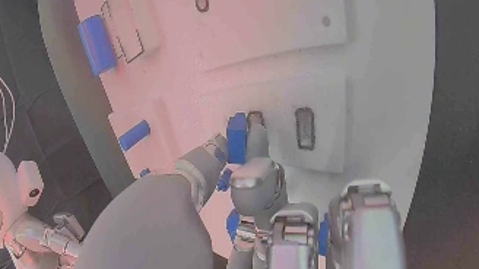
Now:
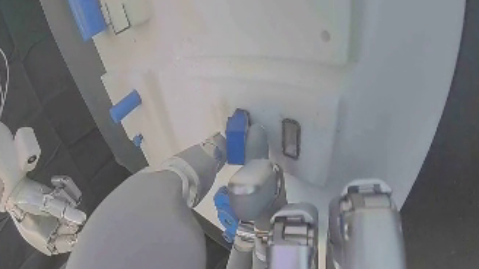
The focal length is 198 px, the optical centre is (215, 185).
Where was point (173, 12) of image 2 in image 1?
[184, 33]
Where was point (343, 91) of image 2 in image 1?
[347, 70]
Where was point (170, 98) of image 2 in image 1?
[179, 124]
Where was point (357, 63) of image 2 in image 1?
[355, 41]
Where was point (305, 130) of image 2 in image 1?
[318, 116]
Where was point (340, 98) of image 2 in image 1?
[346, 78]
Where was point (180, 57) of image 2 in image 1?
[190, 77]
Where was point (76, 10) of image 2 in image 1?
[88, 44]
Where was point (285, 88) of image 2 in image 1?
[295, 80]
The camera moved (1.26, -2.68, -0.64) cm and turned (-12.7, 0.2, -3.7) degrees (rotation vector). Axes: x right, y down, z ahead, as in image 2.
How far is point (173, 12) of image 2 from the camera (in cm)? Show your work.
In image 1: (184, 33)
Lens distortion: too large to triangulate
Estimated depth ≈ 12.1 cm
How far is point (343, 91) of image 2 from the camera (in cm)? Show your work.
In image 1: (347, 70)
Lens distortion: too large to triangulate
Estimated depth ≈ 8.2 cm
